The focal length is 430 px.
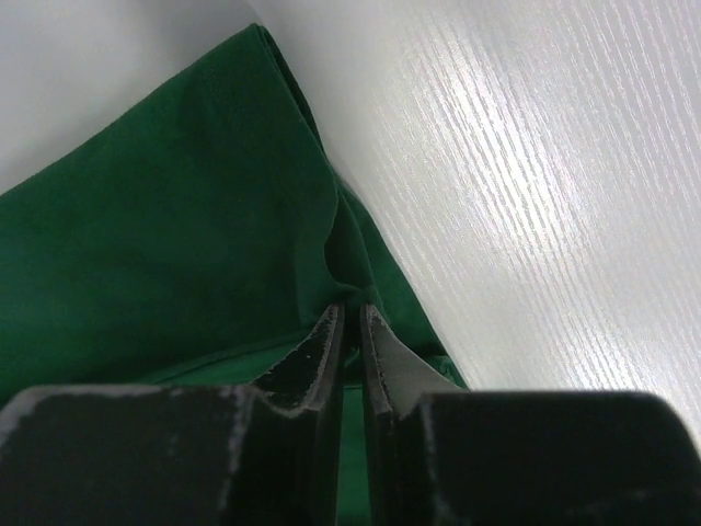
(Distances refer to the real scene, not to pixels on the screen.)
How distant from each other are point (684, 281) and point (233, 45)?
195 mm

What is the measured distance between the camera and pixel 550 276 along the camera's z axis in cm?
18.1

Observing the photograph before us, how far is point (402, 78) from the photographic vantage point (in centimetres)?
15.6

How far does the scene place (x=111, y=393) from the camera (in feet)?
0.121

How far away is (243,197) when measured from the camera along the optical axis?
0.167m

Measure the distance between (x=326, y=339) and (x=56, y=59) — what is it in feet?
0.502

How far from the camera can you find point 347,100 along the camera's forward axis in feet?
0.526

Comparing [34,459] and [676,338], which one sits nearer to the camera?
[34,459]

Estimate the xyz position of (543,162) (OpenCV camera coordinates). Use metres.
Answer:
(0.070, -0.034, 0.164)

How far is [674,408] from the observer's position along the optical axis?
0.201 metres

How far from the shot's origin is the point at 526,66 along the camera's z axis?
15.2cm

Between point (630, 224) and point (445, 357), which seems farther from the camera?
point (445, 357)

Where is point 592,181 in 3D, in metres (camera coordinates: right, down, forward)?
(0.089, -0.028, 0.165)

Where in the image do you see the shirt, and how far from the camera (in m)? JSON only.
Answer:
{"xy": [164, 241], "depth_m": 0.174}

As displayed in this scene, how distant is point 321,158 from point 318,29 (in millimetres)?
44

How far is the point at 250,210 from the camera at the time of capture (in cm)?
16.9

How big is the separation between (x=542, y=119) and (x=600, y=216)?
45 mm
